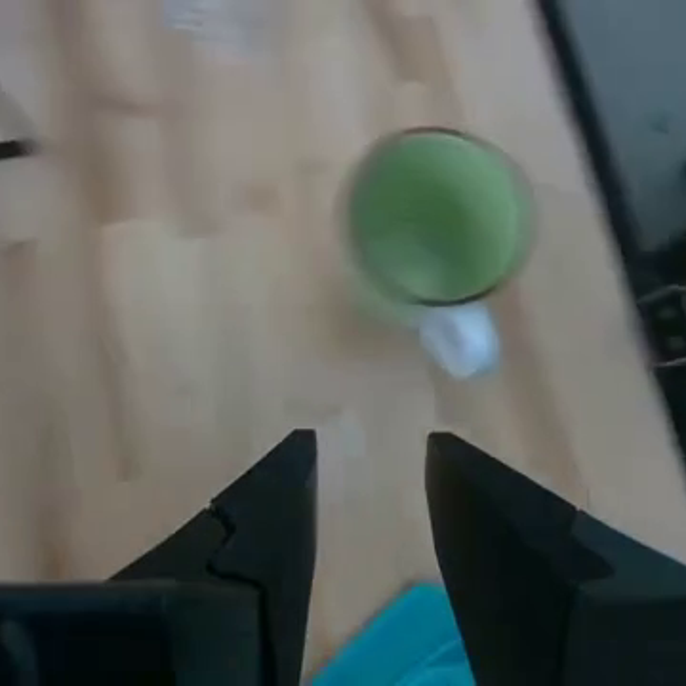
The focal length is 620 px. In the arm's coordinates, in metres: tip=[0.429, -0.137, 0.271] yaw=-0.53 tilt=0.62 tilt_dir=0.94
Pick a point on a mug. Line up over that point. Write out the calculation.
Mug: at (437, 220)
Where the gripper would land: (304, 501)
Offset right in the picture ≈ 0.073 m
Offset up in the picture ≈ 0.155 m
Picture right, in the arm's axes = (cos(yaw), sin(yaw)) = (cos(-0.53), sin(-0.53)) = (0.863, -0.506)
Picture up, in the arm's axes = (-sin(yaw), cos(yaw)) = (0.506, 0.863)
Move = offset right × picture right + offset up × picture up = 0.073 × (0.863, -0.506) + 0.155 × (0.506, 0.863) = (0.141, 0.097) m
Target = tip + move = (0.429, -0.137) + (0.141, 0.097) = (0.570, -0.040) m
Distance to move = √(0.141² + 0.097²) = 0.171 m
Lined up before moving (within 0.02 m)? 0.171 ≥ 0.02, so no
